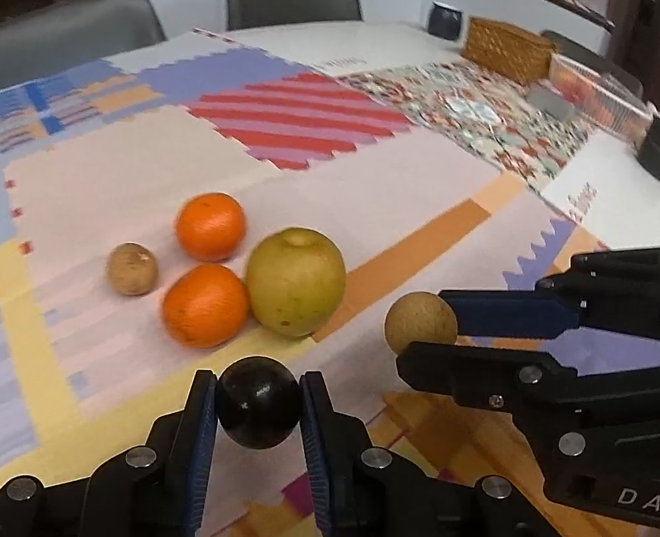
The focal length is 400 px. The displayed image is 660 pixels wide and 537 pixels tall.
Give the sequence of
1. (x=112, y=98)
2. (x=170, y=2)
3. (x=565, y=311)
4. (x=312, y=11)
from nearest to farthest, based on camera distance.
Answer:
1. (x=565, y=311)
2. (x=112, y=98)
3. (x=312, y=11)
4. (x=170, y=2)

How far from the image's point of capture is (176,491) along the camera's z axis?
0.065m

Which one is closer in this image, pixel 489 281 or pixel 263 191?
pixel 489 281

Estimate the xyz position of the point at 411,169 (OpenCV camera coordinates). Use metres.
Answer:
(0.070, -0.083, 0.328)

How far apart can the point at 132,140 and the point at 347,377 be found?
27.3 cm

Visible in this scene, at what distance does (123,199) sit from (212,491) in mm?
205

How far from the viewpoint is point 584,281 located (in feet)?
0.454

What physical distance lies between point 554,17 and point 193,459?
1900 mm

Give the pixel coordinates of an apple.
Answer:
[295, 282]

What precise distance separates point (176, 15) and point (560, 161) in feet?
3.484

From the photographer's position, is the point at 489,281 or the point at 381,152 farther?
the point at 381,152

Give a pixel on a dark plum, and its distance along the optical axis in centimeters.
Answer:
[260,410], 10.9 centimeters

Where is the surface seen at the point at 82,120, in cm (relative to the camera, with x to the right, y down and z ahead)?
(-24.5, -15.7, 33.2)

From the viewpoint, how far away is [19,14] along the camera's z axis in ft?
2.385

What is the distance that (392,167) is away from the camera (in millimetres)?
326

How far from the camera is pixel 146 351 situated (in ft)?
0.570

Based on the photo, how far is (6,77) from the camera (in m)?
0.404

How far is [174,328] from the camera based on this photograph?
0.160 m

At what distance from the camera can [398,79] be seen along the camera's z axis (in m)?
0.511
